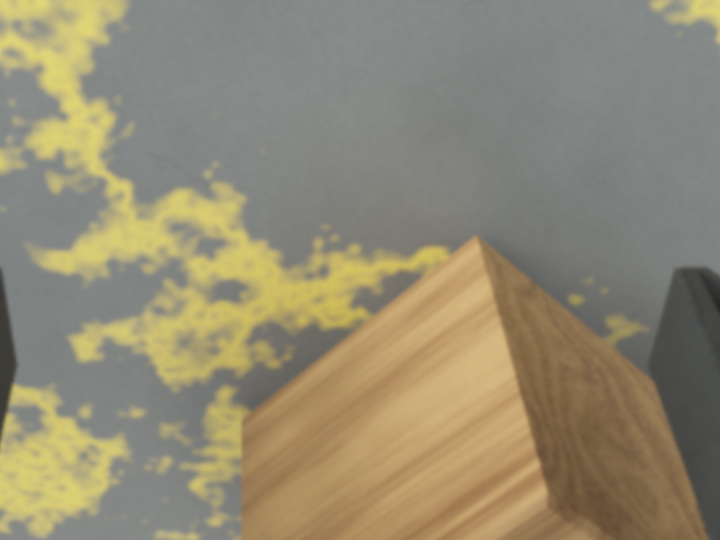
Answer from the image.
> Quick one: pixel [119, 35] nearer the lens than pixel [111, 324]? Yes or no?
yes
> Looking at this photo, what's the depth of the block at [473, 493], in inches? Digits only.
5.5
> Pixel [19, 158] — depth, in inches? Digits only.
6.1
